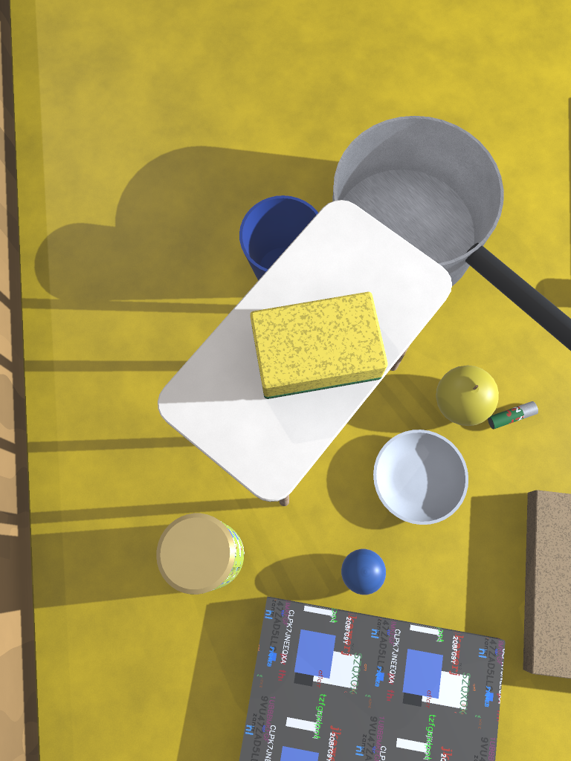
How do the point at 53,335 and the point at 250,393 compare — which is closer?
the point at 250,393

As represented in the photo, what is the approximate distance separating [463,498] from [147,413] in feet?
1.10

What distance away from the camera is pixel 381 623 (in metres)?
0.65

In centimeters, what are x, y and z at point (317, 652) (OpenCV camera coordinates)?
(3.0, 25.4, 63.9)

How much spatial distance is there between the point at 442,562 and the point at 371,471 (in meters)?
0.11

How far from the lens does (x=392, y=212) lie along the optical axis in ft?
2.56

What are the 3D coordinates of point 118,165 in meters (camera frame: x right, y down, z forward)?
(-0.195, -0.252, 0.802)

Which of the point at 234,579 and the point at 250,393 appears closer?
the point at 250,393

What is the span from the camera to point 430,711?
0.63 m

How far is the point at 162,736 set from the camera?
644mm

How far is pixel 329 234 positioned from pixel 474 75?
426 mm

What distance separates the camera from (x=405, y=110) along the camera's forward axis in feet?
2.69

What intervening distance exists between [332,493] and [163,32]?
1.973 ft

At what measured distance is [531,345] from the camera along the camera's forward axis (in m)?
0.74

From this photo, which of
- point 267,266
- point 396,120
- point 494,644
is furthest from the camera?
point 267,266

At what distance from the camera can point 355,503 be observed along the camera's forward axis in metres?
0.70

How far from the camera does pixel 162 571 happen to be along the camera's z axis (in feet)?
1.86
